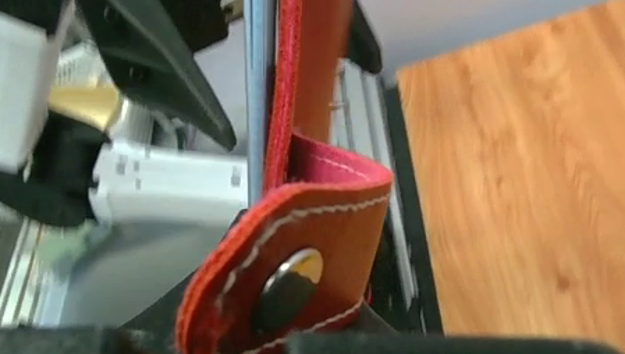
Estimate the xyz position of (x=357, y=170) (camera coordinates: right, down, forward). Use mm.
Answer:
(7, -1, 95)

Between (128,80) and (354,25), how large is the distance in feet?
0.33

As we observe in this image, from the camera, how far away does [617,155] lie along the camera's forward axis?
599 mm

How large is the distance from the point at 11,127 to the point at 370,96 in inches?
18.17

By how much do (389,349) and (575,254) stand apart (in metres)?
0.58

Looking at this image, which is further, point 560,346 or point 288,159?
point 288,159

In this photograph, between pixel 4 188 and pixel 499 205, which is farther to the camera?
pixel 499 205

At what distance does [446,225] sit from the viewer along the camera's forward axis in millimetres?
635

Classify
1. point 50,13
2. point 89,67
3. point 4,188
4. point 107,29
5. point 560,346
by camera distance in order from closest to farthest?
point 560,346, point 107,29, point 50,13, point 4,188, point 89,67

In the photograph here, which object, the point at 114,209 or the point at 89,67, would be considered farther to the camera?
the point at 89,67

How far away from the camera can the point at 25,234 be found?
0.91m

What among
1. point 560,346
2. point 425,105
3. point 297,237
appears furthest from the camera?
point 425,105

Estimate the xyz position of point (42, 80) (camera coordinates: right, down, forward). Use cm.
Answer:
(-19.0, -6.8, 41.4)

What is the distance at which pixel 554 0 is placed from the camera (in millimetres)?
755

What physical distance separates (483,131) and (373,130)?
0.14 m

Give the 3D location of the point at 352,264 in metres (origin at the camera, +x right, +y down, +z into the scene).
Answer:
(0.006, 0.013, 0.091)

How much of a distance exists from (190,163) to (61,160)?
0.363 ft

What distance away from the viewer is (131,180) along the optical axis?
528 mm

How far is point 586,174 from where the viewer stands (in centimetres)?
60.2

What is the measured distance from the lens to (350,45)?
24.2 centimetres

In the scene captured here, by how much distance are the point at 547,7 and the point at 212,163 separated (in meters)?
0.50

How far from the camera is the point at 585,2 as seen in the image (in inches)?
29.79

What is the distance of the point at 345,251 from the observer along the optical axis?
8.9 cm
